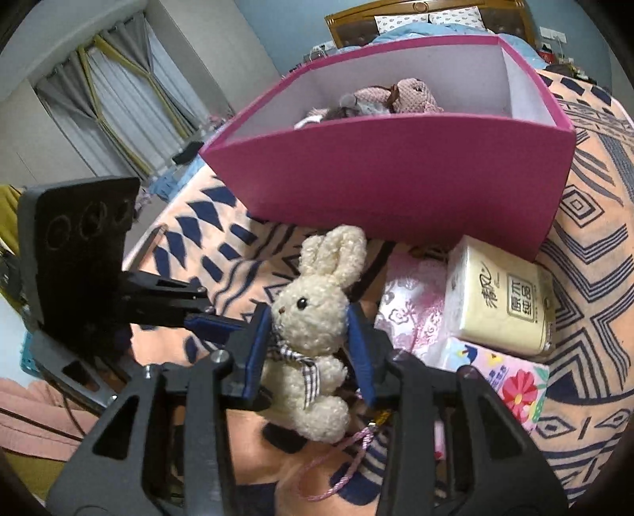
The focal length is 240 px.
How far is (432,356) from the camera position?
0.090 m

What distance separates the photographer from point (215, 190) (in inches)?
16.10

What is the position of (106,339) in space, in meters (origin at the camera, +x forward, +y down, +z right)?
(0.093, 0.050, -0.111)

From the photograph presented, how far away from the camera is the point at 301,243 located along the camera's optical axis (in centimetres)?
22.8

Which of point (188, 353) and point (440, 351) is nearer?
point (440, 351)

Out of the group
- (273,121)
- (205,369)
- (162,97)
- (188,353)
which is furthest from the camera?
(162,97)

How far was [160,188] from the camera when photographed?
1802 mm

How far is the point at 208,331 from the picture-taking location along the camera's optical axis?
0.136 meters

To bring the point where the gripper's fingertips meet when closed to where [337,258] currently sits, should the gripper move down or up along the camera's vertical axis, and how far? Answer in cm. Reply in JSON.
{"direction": "up", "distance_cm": 3.1}

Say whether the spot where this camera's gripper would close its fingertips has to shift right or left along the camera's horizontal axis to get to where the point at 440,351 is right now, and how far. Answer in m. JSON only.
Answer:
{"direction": "right", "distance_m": 0.055}

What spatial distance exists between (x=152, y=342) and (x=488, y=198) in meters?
0.349

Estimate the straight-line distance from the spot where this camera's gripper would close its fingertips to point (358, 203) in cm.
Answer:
8.5

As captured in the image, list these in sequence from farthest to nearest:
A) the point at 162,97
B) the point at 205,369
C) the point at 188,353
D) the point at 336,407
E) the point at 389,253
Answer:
1. the point at 162,97
2. the point at 188,353
3. the point at 389,253
4. the point at 336,407
5. the point at 205,369

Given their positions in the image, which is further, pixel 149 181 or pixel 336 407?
pixel 149 181

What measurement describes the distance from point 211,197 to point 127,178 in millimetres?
293

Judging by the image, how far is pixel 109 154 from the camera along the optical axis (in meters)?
1.607

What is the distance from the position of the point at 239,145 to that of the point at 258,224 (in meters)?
0.116

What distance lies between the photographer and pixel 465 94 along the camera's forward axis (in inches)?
8.50

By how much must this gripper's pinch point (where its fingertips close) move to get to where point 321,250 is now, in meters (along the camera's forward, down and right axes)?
(0.005, -0.036, 0.007)

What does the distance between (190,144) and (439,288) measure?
2.489 metres

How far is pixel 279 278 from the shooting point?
21.7 cm

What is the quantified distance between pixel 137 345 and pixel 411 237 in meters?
0.348

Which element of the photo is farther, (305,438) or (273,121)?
(273,121)

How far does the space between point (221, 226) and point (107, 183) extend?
21.8 centimetres

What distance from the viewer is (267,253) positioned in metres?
0.244

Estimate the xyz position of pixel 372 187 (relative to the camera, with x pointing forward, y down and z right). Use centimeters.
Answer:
(14.5, -3.8, 4.1)

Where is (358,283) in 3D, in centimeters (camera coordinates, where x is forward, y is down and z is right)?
(17.7, 2.6, 3.8)
